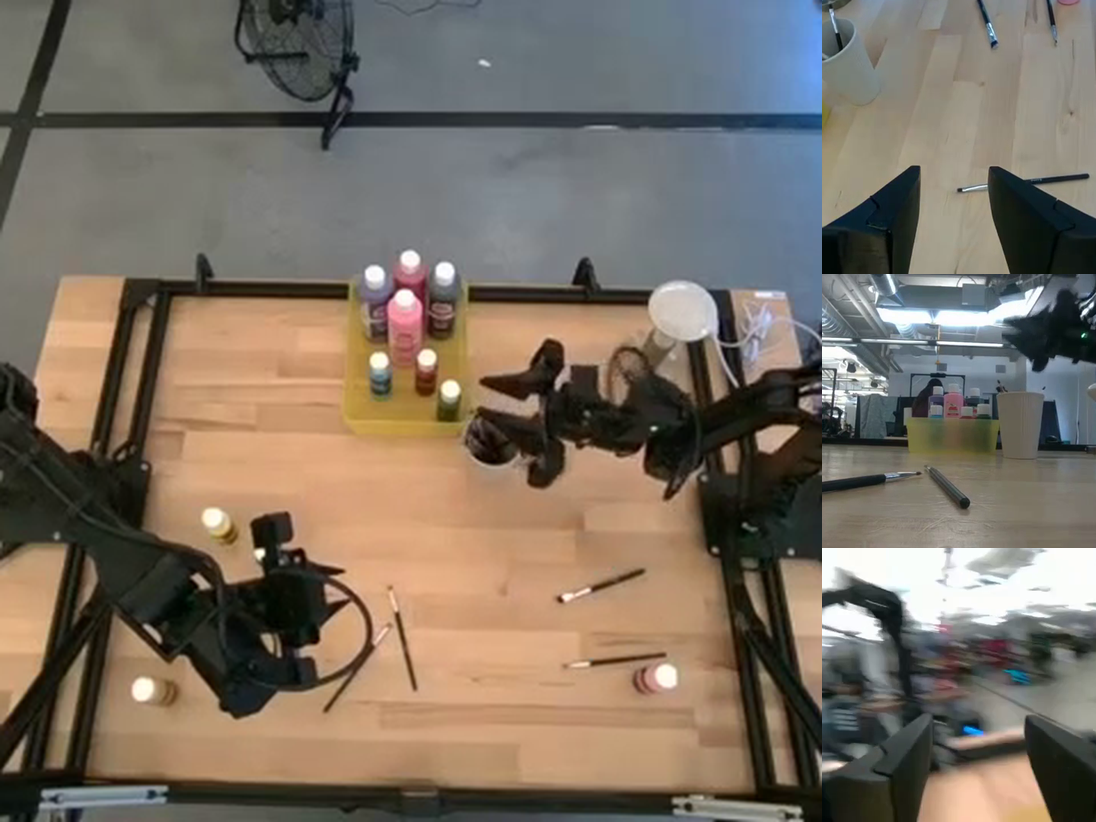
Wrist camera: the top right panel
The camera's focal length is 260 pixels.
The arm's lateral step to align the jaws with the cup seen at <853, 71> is 111 mm to the left.
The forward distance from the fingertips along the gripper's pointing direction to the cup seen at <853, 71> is 253 mm.
